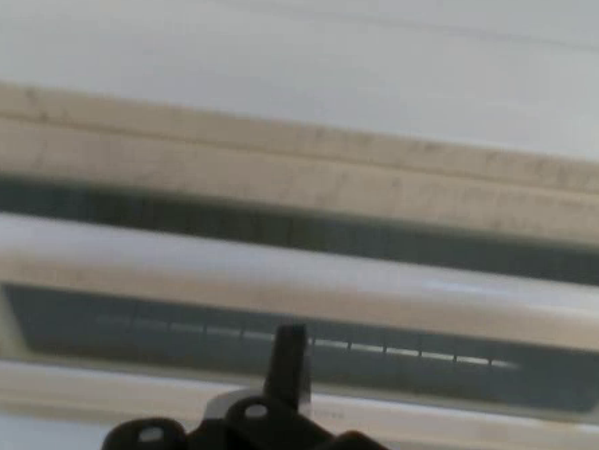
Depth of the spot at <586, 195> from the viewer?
29.1 centimetres.

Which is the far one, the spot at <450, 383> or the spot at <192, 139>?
The spot at <450, 383>.

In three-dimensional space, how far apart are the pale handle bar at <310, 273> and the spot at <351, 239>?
6.0 centimetres.

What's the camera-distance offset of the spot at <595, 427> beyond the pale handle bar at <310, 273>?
21.5 centimetres.

